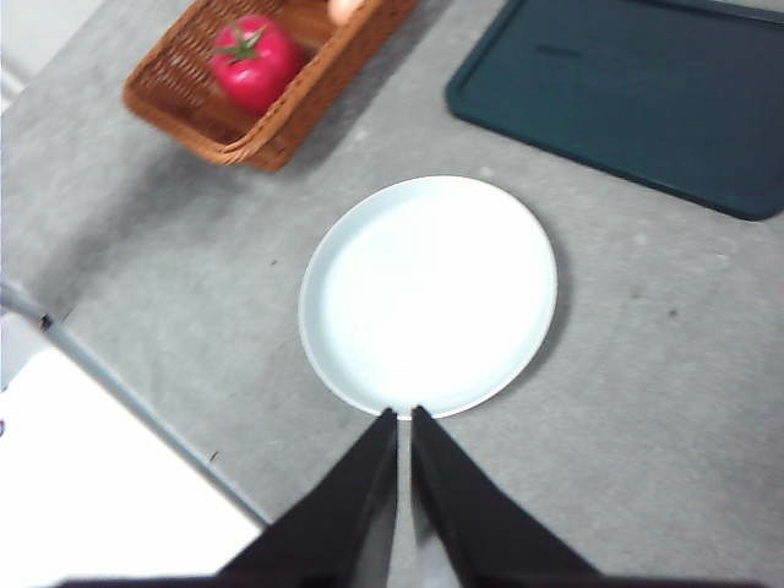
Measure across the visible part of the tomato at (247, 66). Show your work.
True size: about 7.6 cm
Edges: (224, 90), (283, 30)
Size in the image = sqrt((283 - 224)^2 + (90 - 30)^2) = 84 px
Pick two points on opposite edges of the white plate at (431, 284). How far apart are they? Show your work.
True size: about 18.5 cm
Edges: (300, 297), (555, 297)
Size in the image = 555 - 300 = 255 px
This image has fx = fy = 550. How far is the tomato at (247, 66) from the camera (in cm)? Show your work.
Depth = focal length * true size / size in the image = 550 * 7.6 / 84 = 49.8 cm
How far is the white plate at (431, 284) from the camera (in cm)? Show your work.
Depth = focal length * true size / size in the image = 550 * 18.5 / 255 = 39.9 cm
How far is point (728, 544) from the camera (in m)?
0.29
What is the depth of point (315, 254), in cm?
42.8
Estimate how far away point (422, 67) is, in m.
0.49
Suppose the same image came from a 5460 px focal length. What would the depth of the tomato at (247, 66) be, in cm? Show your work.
Depth = focal length * true size / size in the image = 5460 * 7.6 / 84 = 494.0 cm
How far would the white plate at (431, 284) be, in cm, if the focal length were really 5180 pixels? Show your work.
Depth = focal length * true size / size in the image = 5180 * 18.5 / 255 = 375.8 cm
